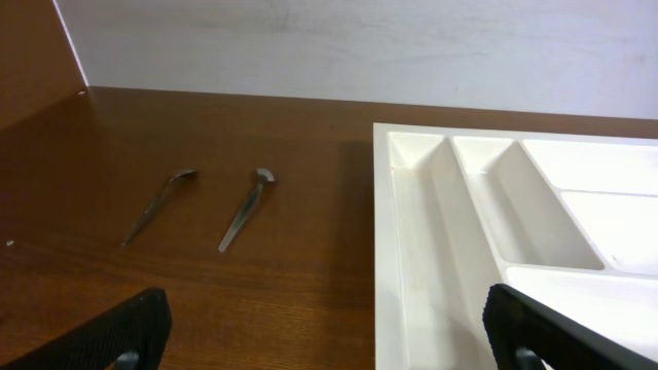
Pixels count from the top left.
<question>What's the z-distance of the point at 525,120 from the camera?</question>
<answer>554mm</answer>
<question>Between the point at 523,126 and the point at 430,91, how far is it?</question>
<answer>161mm</answer>
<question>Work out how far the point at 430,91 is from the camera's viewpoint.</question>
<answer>584mm</answer>
